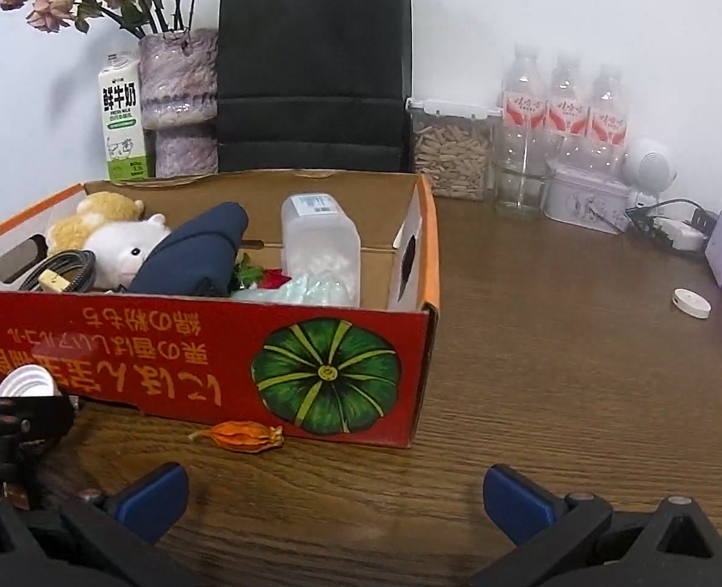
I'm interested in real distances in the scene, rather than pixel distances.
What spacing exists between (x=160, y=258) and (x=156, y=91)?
1.529 ft

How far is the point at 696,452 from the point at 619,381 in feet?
0.23

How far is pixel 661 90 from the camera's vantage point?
527 millimetres

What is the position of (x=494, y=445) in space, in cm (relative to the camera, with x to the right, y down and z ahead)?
(6.4, 7.0, 19.9)

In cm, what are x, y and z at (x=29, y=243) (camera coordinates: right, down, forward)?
(-27.9, -5.4, 31.1)

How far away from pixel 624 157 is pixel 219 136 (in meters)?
0.57

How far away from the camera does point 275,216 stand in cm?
39.1

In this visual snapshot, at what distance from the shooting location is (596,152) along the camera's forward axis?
554mm

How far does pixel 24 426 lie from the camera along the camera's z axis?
0.434 feet

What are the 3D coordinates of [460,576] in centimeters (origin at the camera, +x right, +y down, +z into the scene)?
(3.8, 10.1, 13.8)

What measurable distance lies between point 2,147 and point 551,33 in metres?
1.14

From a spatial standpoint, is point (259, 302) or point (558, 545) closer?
point (558, 545)

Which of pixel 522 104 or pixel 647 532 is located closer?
pixel 647 532

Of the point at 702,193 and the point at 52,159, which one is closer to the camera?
the point at 702,193

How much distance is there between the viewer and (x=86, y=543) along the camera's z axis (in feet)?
0.20

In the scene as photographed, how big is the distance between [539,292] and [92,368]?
318mm

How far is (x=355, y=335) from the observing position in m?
0.17

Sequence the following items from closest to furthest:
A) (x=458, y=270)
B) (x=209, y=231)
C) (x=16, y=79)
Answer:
(x=209, y=231)
(x=458, y=270)
(x=16, y=79)

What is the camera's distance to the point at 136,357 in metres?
0.18

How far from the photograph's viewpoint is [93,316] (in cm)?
17.4

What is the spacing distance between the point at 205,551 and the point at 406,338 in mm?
111

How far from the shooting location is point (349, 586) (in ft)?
0.44

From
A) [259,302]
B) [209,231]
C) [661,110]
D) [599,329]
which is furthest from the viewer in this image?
[661,110]
